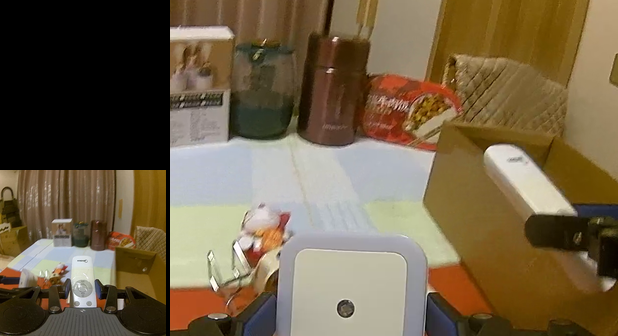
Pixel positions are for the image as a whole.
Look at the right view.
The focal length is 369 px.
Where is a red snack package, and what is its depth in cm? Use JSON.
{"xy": [407, 109], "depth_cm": 67.0}
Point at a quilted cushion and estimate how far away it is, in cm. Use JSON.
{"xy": [508, 88], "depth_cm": 78.4}
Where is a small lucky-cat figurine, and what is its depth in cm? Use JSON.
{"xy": [266, 224], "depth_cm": 36.1}
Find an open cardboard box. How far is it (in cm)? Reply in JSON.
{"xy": [502, 212], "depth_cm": 34.0}
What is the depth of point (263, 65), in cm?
54.8
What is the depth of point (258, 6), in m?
1.224
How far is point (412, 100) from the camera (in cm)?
66.4
